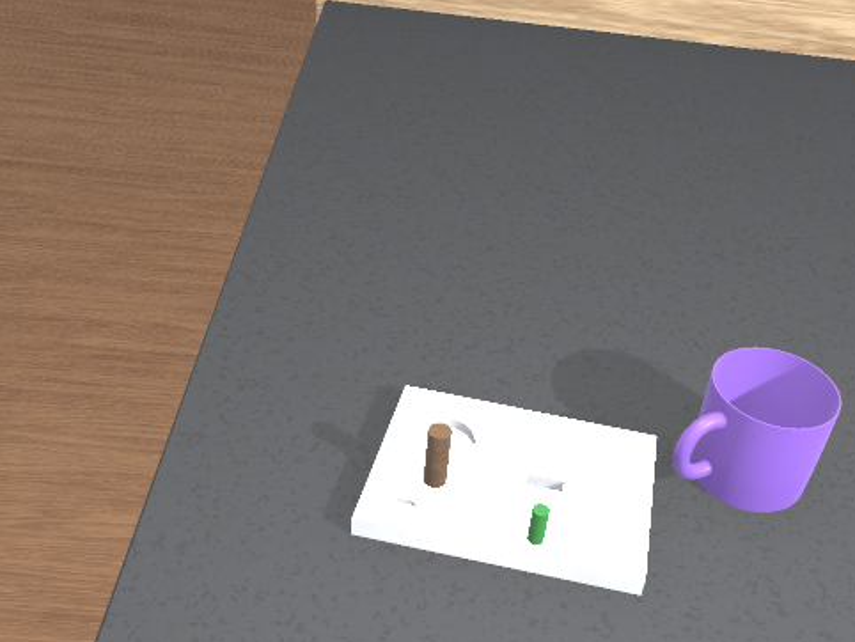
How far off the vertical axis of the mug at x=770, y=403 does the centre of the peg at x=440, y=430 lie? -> 21 centimeters
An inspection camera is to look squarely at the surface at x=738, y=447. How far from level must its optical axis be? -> 1°
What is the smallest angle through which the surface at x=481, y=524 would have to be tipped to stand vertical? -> 90°
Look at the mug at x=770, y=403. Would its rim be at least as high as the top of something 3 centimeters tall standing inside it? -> yes
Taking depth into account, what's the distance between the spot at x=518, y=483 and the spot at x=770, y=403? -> 19 centimeters
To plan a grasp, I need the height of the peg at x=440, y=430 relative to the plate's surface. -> 4 centimeters
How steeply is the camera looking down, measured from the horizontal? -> 36°
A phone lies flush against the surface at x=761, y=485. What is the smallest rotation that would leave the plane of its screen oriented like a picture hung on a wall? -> 2°
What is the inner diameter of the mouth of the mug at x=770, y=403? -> 8 centimeters
